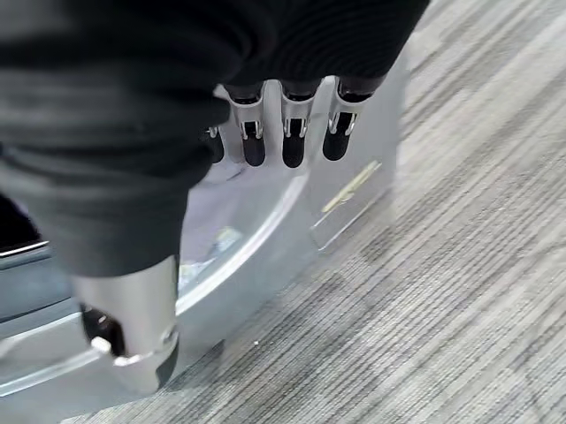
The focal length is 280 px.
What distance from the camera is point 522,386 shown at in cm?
30.7

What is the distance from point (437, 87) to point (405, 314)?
39.2cm

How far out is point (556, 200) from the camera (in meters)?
0.360

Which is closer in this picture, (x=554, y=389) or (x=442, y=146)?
(x=554, y=389)

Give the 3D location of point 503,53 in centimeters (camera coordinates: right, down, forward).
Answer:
(39.5, -29.0, 46.3)

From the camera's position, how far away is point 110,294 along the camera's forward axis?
6.7 centimetres

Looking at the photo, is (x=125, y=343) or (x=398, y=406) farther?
(x=398, y=406)

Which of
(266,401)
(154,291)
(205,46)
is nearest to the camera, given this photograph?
(205,46)

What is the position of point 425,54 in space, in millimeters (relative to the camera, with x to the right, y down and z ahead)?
(290, -317, 516)

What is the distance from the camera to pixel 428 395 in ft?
1.101

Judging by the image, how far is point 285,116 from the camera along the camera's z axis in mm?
152

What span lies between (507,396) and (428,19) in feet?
2.102

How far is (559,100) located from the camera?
40.5cm

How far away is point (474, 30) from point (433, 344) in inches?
21.63

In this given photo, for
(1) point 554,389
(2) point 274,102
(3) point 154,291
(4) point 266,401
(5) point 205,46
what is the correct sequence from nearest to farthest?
1. (5) point 205,46
2. (3) point 154,291
3. (2) point 274,102
4. (1) point 554,389
5. (4) point 266,401

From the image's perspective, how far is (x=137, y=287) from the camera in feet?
0.223

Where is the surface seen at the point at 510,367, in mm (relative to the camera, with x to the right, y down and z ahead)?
(278, 164, 317)

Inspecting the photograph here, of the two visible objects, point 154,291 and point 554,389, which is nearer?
point 154,291

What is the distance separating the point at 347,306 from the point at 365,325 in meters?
0.035

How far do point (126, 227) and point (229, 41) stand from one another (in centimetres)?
4.2

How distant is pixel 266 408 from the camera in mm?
396

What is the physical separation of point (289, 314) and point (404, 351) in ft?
0.525

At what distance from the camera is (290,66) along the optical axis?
8.0 cm
